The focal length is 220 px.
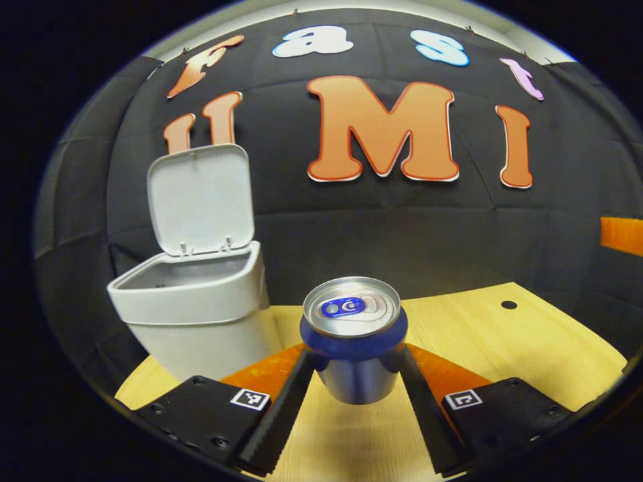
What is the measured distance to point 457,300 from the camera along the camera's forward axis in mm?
558

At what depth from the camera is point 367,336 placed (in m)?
0.087

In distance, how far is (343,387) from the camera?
0.343 ft

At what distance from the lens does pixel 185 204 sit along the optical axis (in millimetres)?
349

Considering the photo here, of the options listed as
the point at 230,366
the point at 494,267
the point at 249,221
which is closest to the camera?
the point at 230,366

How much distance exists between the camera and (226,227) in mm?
388

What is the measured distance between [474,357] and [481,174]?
53.7 centimetres

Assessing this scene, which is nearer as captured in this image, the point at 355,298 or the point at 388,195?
the point at 355,298

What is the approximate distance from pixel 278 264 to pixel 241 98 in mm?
539

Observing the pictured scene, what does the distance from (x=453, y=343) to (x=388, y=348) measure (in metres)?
0.466

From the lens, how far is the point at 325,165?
47.3 cm

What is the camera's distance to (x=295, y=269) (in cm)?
58.4

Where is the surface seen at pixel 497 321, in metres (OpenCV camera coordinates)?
(0.479, 0.260, 0.406)

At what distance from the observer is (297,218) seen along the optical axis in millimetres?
531

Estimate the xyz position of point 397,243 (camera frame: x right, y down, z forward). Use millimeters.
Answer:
(199, 7, 538)

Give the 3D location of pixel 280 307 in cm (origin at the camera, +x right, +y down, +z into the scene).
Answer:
(-13.4, 23.8, 64.5)

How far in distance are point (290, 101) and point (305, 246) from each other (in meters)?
0.433

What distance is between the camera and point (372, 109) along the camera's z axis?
0.408 meters

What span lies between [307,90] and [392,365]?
1.991 feet

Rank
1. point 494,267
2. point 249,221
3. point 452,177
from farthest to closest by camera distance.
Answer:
point 494,267 > point 452,177 > point 249,221

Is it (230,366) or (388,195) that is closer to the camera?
(230,366)

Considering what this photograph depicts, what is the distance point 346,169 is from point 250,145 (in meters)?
0.256

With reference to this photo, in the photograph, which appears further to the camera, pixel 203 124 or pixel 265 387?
pixel 203 124
